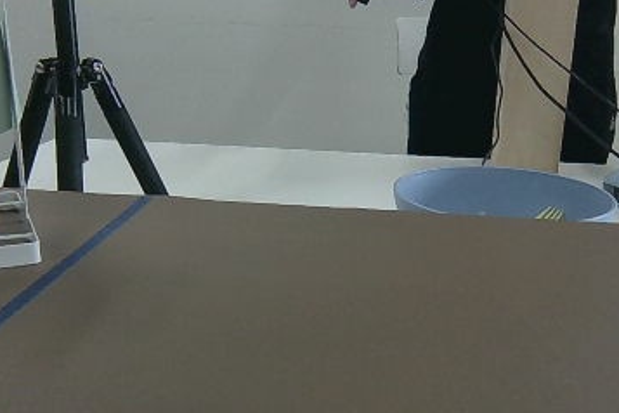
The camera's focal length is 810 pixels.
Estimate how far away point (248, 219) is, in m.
0.60
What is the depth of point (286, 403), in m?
0.35
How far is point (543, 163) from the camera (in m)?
1.20
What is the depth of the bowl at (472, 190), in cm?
73.2
